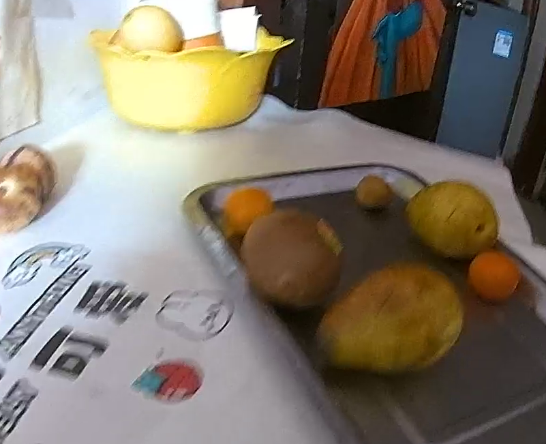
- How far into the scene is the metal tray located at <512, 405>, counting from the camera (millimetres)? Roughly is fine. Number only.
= 227
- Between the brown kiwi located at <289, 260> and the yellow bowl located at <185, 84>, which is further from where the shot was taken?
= yellow bowl
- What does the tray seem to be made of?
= Metal, by the look of it.
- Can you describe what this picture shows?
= Several round and oval fruit-like items sit on a dark tray on a white printed tablecloth, with more brown items to the left and a bowl behind.
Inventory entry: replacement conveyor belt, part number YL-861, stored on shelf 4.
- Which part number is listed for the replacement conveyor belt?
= The part number listed is YL-861.
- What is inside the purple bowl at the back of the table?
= The bowl is yellow; it holds a round yellowish item and some others.
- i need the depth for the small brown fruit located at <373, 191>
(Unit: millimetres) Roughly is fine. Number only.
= 393
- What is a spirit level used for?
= It is used to check whether a surface is level or upright.
